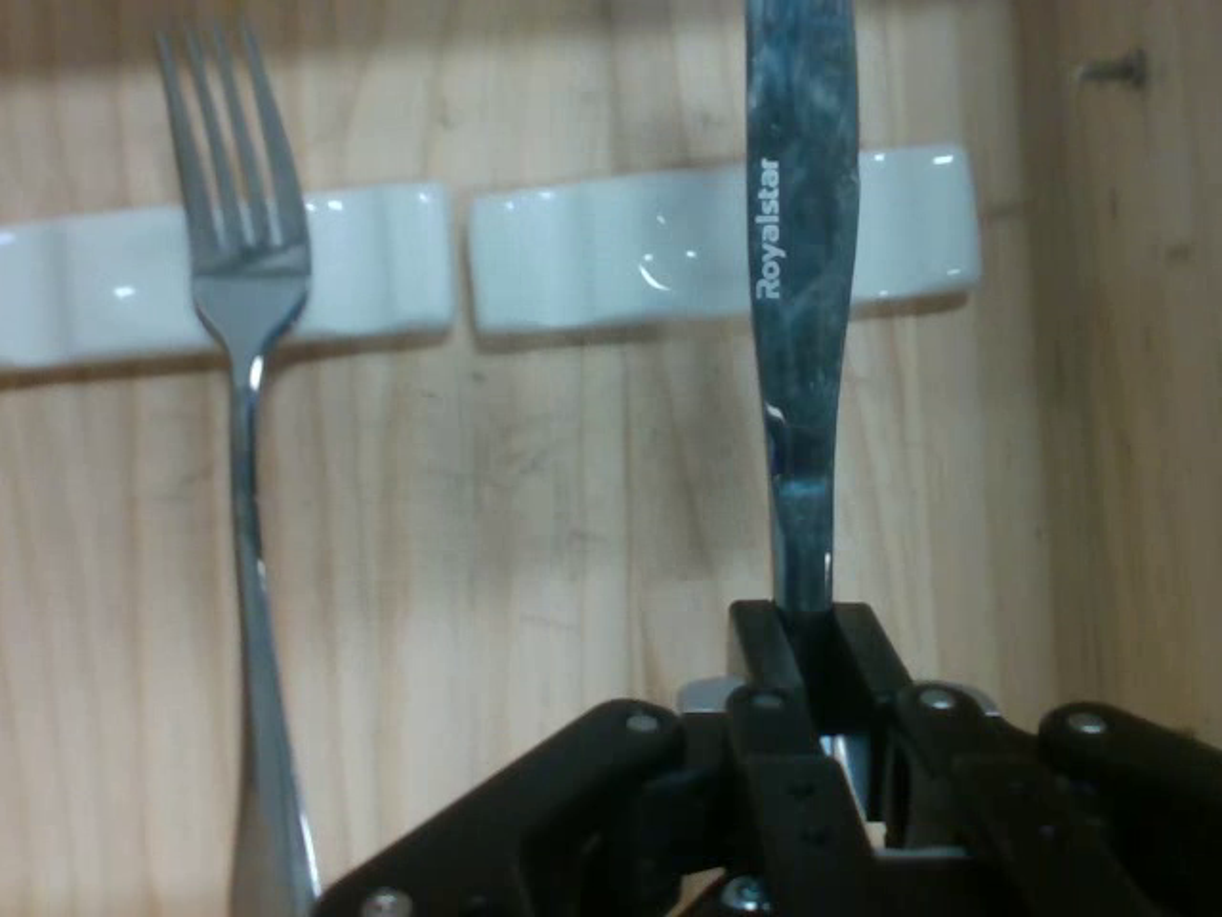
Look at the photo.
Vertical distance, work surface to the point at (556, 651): 0.0 centimeters
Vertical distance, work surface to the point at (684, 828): 13.8 centimeters
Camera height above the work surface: 27.2 centimeters
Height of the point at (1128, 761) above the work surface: 14.5 centimeters
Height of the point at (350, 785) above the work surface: 0.0 centimeters
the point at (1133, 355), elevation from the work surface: 3.1 centimeters
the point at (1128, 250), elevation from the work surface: 3.2 centimeters
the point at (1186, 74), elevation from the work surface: 6.0 centimeters
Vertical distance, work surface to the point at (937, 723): 13.6 centimeters
